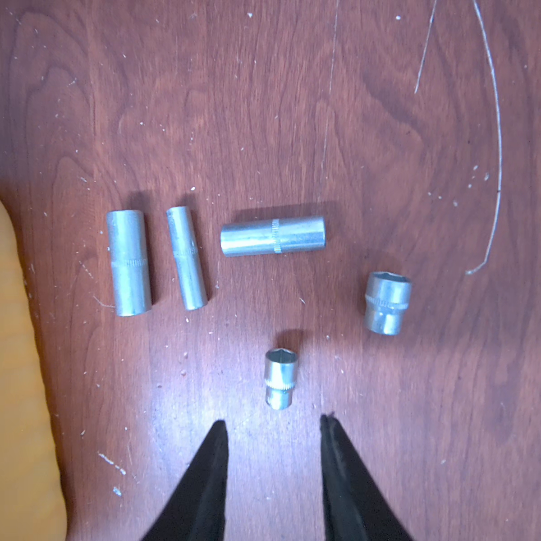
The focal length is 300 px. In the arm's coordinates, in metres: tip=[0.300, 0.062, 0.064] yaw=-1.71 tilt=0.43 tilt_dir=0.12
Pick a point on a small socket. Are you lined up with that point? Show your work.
Small socket: at (280, 379)
Going straight down, the gripper lands at: (295, 382)
Offset right in the picture ≈ -0.006 m
Offset up in the picture ≈ 0.002 m
Picture right, in the arm's axes = (cos(yaw), sin(yaw)) = (cos(-1.71), sin(-1.71)) = (-0.139, -0.990)
Picture up, in the arm's axes = (-sin(yaw), cos(yaw)) = (0.990, -0.139)
Move = offset right · picture right + offset up · picture up = -0.006 · (-0.139, -0.990) + 0.002 · (0.990, -0.139) = (0.003, 0.006) m
Target = tip + move = (0.300, 0.062) + (0.003, 0.006) = (0.303, 0.068) m
Distance to move = √(0.003² + 0.006²) = 0.007 m
Lined up (within 0.02 m)? 0.007 < 0.02, so yes
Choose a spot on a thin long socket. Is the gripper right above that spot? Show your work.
Thin long socket: at (186, 257)
Going straight down, the gripper lands at: (295, 382)
Offset right in the picture ≈ -0.053 m
Offset up in the picture ≈ 0.052 m
Picture right, in the arm's axes = (cos(yaw), sin(yaw)) = (cos(-1.71), sin(-1.71)) = (-0.139, -0.990)
Picture up, in the arm's axes = (-sin(yaw), cos(yaw)) = (0.990, -0.139)
Move = offset right · picture right + offset up · picture up = -0.053 · (-0.139, -0.990) + 0.052 · (0.990, -0.139) = (0.059, 0.045) m
Target = tip + move = (0.300, 0.062) + (0.059, 0.045) = (0.359, 0.107) m
Distance to move = √(0.059² + 0.045²) = 0.074 m
Lined up (within 0.02 m)? 0.074 ≥ 0.02, so no
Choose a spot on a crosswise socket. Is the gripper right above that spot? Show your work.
Crosswise socket: at (272, 236)
Going straight down, the gripper lands at: (295, 382)
Offset right in the picture ≈ -0.011 m
Offset up in the picture ≈ 0.061 m
Picture right, in the arm's axes = (cos(yaw), sin(yaw)) = (cos(-1.71), sin(-1.71)) = (-0.139, -0.990)
Picture up, in the arm's axes = (-sin(yaw), cos(yaw)) = (0.990, -0.139)
Move = offset right · picture right + offset up · picture up = -0.011 · (-0.139, -0.990) + 0.061 · (0.990, -0.139) = (0.062, 0.002) m
Target = tip + move = (0.300, 0.062) + (0.062, 0.002) = (0.362, 0.064) m
Distance to move = √(0.062² + 0.002²) = 0.062 m
Lined up (within 0.02 m)? 0.062 ≥ 0.02, so no
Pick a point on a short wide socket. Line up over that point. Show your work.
Short wide socket: at (387, 302)
Going straight down, the gripper lands at: (295, 382)
Offset right in the picture ≈ 0.038 m
Offset up in the picture ≈ 0.036 m
Picture right, in the arm's axes = (cos(yaw), sin(yaw)) = (cos(-1.71), sin(-1.71)) = (-0.139, -0.990)
Picture up, in the arm's axes = (-sin(yaw), cos(yaw)) = (0.990, -0.139)
Move = offset right · picture right + offset up · picture up = 0.038 · (-0.139, -0.990) + 0.036 · (0.990, -0.139) = (0.030, -0.043) m
Target = tip + move = (0.300, 0.062) + (0.030, -0.043) = (0.330, 0.019) m
Distance to move = √(0.030² + (-0.043)²) = 0.052 m
Lined up to begin with (within 0.02 m)? 0.052 ≥ 0.02, so no
